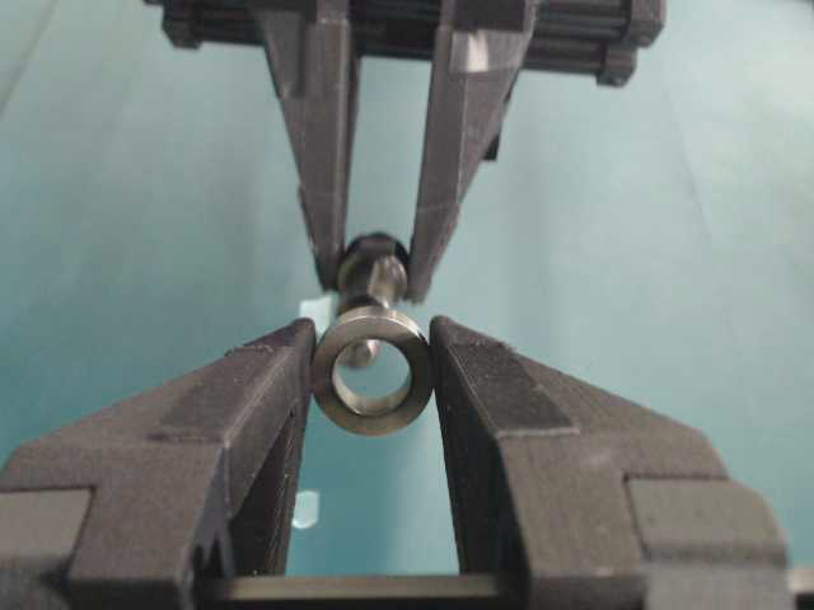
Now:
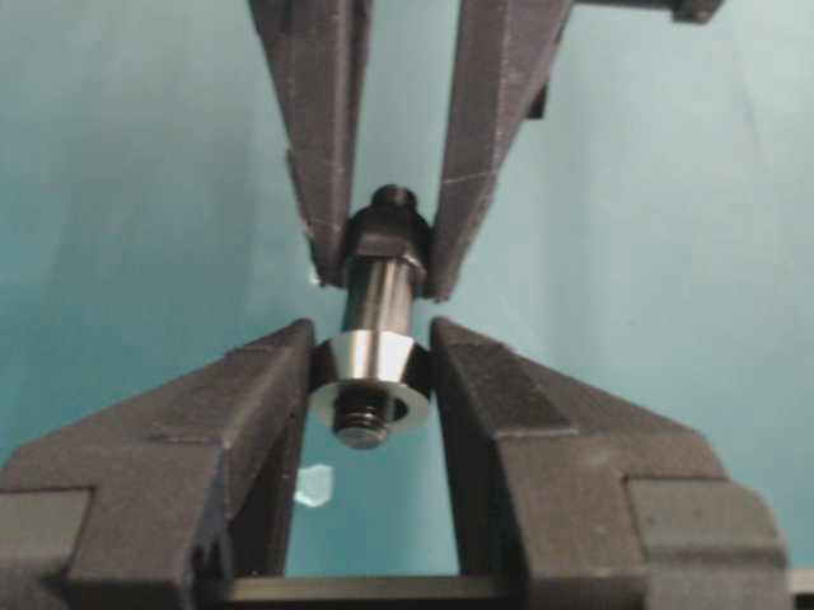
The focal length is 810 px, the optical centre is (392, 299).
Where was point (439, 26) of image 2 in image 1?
[411, 107]
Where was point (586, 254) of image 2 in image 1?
[547, 303]
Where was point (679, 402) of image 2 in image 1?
hidden
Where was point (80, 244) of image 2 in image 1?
[90, 296]
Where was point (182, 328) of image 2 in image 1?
[183, 369]
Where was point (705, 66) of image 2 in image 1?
[649, 141]
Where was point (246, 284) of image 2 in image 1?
[240, 330]
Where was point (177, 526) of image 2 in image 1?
on the gripper
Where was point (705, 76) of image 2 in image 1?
[649, 150]
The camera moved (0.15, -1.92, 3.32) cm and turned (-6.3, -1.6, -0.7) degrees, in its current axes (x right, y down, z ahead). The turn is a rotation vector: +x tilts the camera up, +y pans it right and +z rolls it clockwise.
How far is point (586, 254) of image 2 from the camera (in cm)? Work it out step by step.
Same point in image 1: (547, 303)
Lens distortion: small
Corrected for the turn = (547, 303) rotated by (6.3, 1.6, 0.7) degrees = (572, 215)
Disparity in y = 215 - 254 = -39 px
Pixels from centre = 215 - 299 = -84 px
Depth = (focal length * move down - pixels from centre * move ahead) / disparity = (810 * (-1.92) - (-84) * 3.32) / (-39) = (-1555.2 - (-278.88)) / (-39) = -1276.32 / (-39) = 32.7 cm
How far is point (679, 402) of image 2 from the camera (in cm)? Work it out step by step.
Same point in image 1: hidden, so can't triangulate
Estimated depth ≈ 30.8 cm
